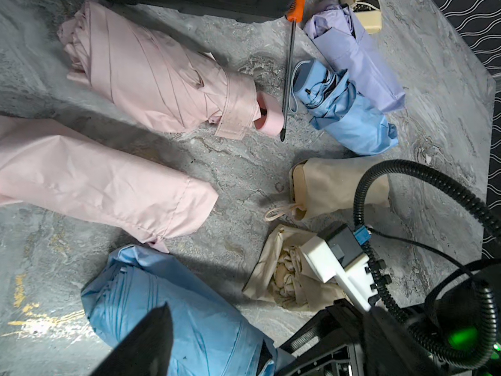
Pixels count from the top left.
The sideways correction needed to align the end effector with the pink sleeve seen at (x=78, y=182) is 140 mm left.
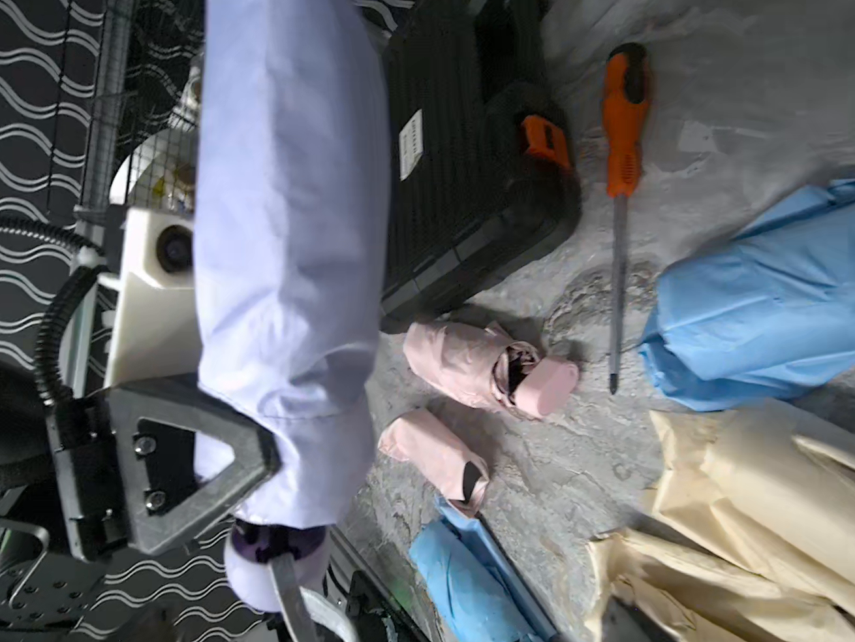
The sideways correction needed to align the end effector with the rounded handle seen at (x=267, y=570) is 46 mm left.
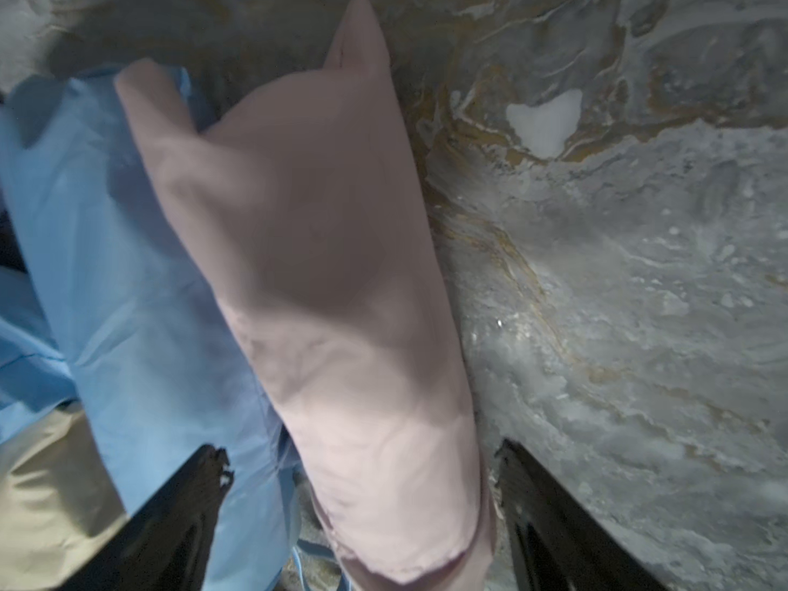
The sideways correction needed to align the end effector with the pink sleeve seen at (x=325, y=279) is 9 mm left.
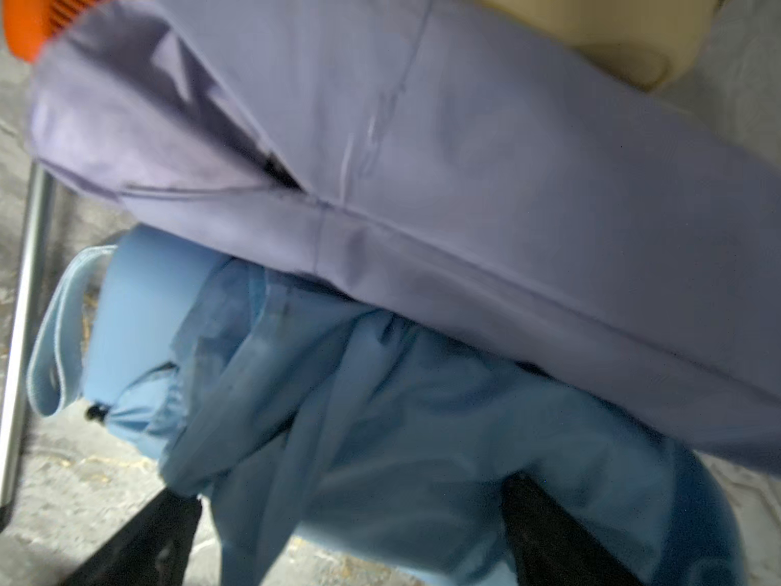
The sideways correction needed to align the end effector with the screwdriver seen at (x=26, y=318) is 103 mm left.
